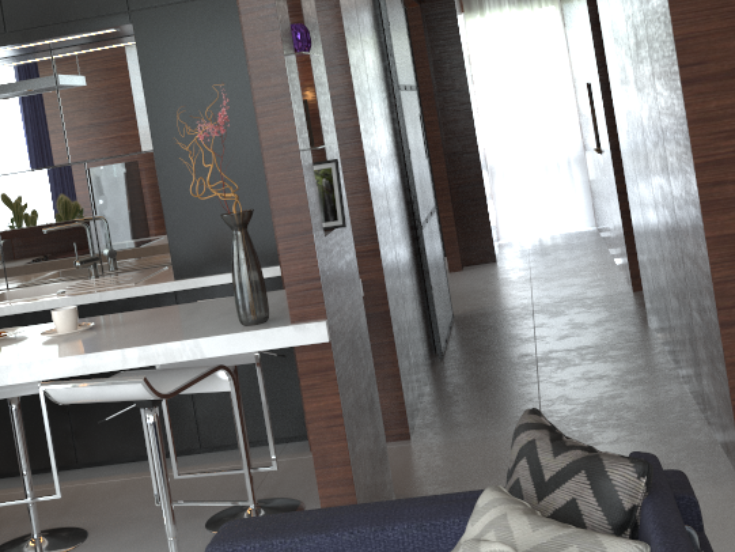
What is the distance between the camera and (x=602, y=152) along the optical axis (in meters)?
8.05

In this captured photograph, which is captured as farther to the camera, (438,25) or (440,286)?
(438,25)

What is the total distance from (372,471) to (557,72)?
7281mm

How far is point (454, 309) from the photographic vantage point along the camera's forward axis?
25.6ft

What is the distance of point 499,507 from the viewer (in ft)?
7.17

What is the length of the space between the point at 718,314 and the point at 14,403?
2414mm

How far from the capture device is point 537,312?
7.26 m

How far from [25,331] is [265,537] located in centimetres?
207

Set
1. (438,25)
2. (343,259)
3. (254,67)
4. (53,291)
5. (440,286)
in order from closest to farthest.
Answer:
1. (254,67)
2. (343,259)
3. (53,291)
4. (440,286)
5. (438,25)

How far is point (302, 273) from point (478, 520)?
1.42 meters

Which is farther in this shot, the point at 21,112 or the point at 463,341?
the point at 463,341

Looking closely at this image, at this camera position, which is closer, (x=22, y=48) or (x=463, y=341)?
(x=22, y=48)

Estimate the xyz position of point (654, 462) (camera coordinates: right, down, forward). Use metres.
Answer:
(0.53, 0.34, 2.29)

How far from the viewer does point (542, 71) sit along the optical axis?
1059 cm

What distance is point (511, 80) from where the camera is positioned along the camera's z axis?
10.6 meters

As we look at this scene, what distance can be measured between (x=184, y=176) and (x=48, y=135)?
938 mm

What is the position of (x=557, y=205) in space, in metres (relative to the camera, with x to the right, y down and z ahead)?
(1.71, -0.63, 10.79)

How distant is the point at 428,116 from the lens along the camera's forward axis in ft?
30.5

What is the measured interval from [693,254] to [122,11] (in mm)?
2546

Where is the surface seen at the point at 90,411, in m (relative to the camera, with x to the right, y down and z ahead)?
(-1.20, 0.58, 5.28)

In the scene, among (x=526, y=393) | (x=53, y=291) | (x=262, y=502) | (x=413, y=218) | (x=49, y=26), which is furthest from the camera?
(x=413, y=218)

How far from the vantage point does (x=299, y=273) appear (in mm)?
3506

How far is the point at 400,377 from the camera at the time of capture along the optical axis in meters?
4.94
